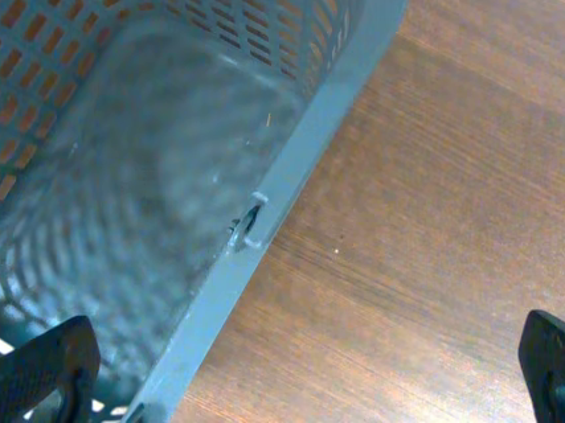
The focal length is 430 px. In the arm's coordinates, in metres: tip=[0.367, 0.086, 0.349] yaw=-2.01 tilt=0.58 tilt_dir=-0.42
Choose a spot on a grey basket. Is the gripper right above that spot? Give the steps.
Grey basket: pixel (127, 81)
Going straight down, the gripper lands at: (317, 261)
Gap right in the image ≈ -0.201 m
Gap up in the image ≈ 0.188 m
Image right, in the arm's axes = (cos(yaw), sin(yaw)) = (cos(-2.01), sin(-2.01)) = (-0.425, -0.905)
Image up, in the arm's axes = (-sin(yaw), cos(yaw)) = (0.905, -0.425)
Move = gap right · image right + gap up · image up = -0.201 · (-0.425, -0.905) + 0.188 · (0.905, -0.425) = (0.256, 0.102) m
Goal = tip + move = (0.367, 0.086) + (0.256, 0.102) = (0.623, 0.188) m
Length of the move = √(0.256² + 0.102²) = 0.276 m
Lined up (within 0.02 m)? 0.276 ≥ 0.02, so no
